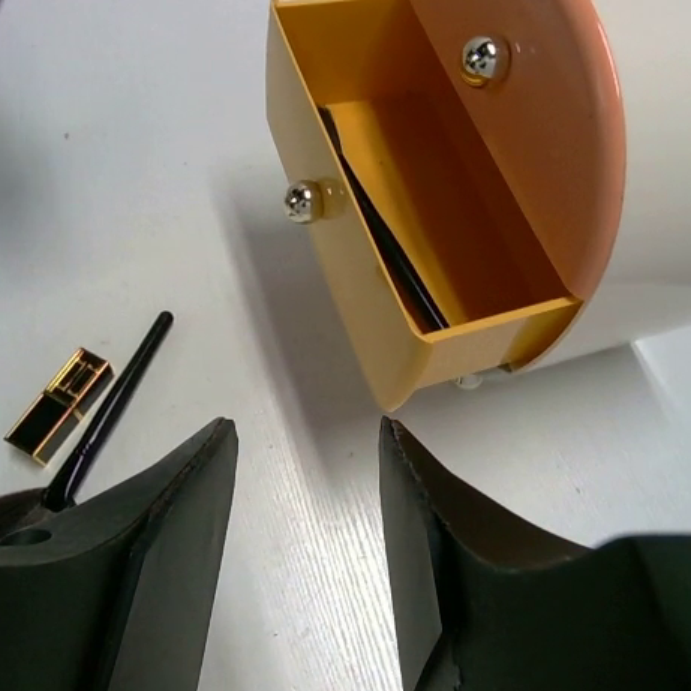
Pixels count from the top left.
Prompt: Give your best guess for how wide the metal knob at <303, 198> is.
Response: The metal knob at <303, 198>: about 2.0 centimeters.

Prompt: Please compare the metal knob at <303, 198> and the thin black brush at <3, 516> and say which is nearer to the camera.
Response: I'd say the metal knob.

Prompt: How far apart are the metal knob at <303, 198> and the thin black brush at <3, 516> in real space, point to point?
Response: ~25.9 centimeters

